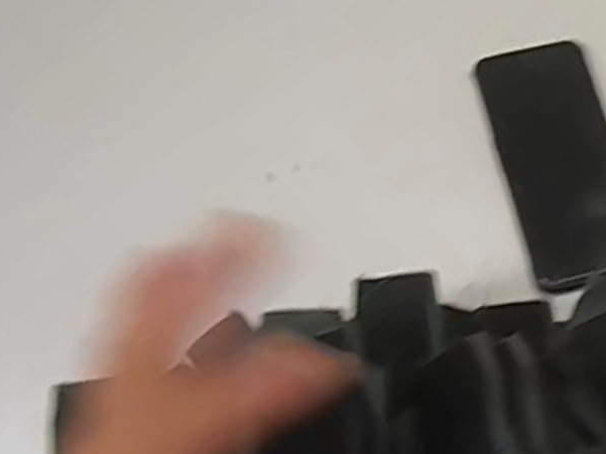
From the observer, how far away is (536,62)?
0.495 metres

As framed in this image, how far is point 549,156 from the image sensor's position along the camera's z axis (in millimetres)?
485

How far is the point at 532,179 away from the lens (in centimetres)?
49.0

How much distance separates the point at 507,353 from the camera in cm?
33.5

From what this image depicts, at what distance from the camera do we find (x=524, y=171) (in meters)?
0.491

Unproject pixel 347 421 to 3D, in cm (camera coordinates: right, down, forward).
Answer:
(2.0, 7.9, 31.9)

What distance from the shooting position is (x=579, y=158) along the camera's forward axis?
1.566ft

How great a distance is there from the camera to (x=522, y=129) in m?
0.490

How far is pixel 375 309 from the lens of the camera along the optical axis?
1.298ft

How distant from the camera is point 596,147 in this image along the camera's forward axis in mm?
474
